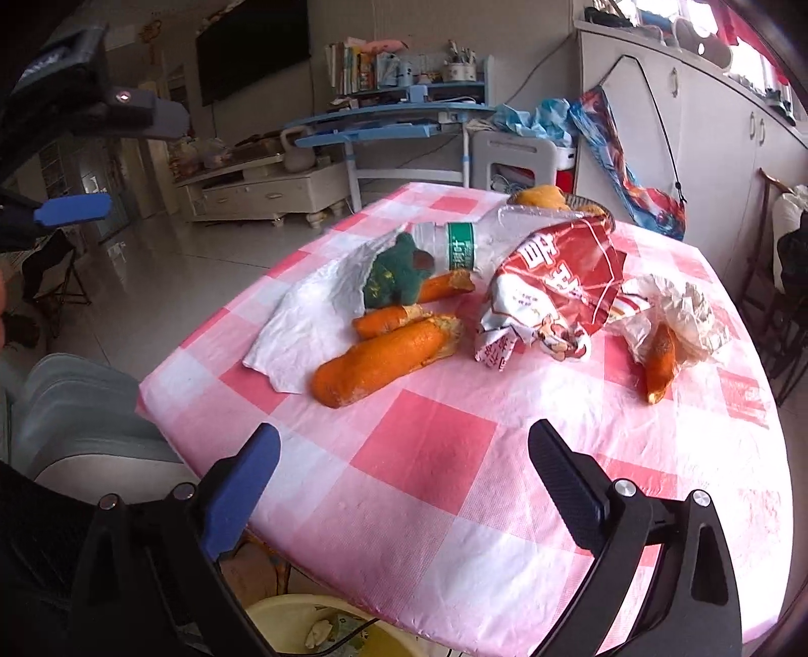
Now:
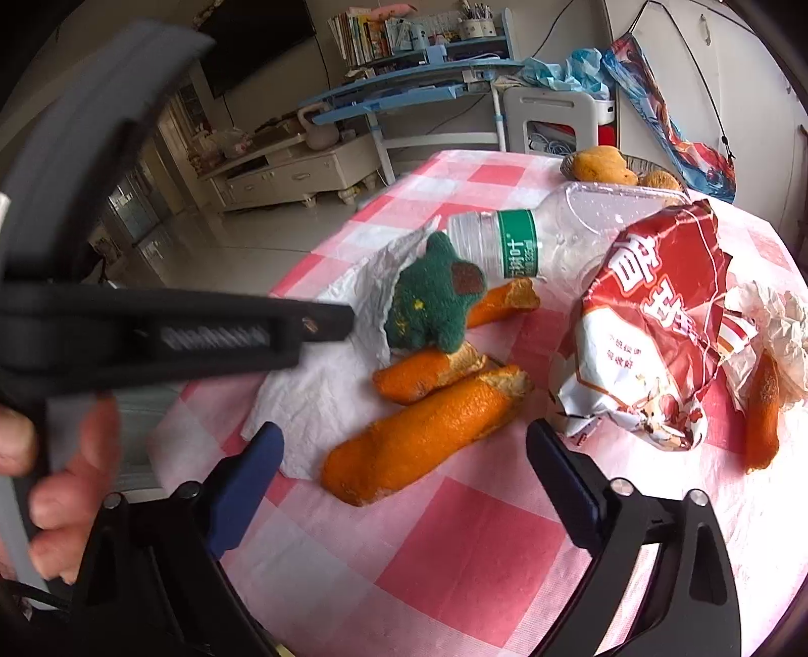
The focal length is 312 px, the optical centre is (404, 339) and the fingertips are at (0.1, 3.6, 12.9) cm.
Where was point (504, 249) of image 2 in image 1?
[450, 247]
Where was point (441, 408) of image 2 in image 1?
[402, 333]
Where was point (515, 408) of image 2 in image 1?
[453, 343]
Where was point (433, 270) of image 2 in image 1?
[399, 253]
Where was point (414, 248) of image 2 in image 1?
[387, 241]
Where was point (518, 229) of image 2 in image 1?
[461, 234]
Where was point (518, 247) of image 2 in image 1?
[460, 246]
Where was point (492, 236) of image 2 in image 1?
[442, 237]
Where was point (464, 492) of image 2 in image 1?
[416, 398]
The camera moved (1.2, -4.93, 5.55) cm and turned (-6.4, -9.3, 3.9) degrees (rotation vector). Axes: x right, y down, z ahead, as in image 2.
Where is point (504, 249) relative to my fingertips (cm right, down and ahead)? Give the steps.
In image 1: (450, 247)
Lens distortion: small
Without the rotation = (450, 247) rotated by (6.4, 9.3, -3.9) degrees = (498, 198)
Parallax in y = 198 - 249 = -51 px
Pixels from centre = 198 - 339 = -141 px
Depth = (focal length × move down - pixels from centre × move ahead) / parallax = (312 × (-4.93) - (-141) × 5.55) / (-51) = (-1538.16 - (-782.55)) / (-51) = -755.61 / (-51) = 14.8 cm
Right of the camera ≈ 5.1 cm
Down from the camera ≈ -4.5 cm
Offset = (right, down, depth) - fingertips = (5.1, -4.5, 14.8) - (0.1, 3.6, 12.9) = (5.0, -8.1, 1.9) cm
Between the fingers? no
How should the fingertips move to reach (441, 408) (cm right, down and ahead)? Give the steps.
In image 1: (402, 333)
Lens distortion: small
Without the rotation = (402, 333) rotated by (6.4, 9.3, -3.9) degrees = (452, 296)
Parallax in y = 296 - 408 = -112 px
Pixels from centre = 296 - 339 = -43 px
Depth = (focal length × move down - pixels from centre × move ahead) / parallax = (312 × (-4.93) - (-43) × 5.55) / (-112) = (-1538.16 - (-238.65)) / (-112) = -1299.51 / (-112) = 11.6 cm
Right of the camera = (x - centre x) × depth / focal length = (441 - 404) × 11.6 / 312 = 1.4 cm
Down from the camera = (y - centre y) × depth / focal length = (408 - 339) × 11.6 / 312 = 2.6 cm
Offset = (right, down, depth) - fingertips = (1.4, 2.6, 11.6) - (0.1, 3.6, 12.9) = (1.3, -1.0, -1.3) cm
Between the fingers? maybe
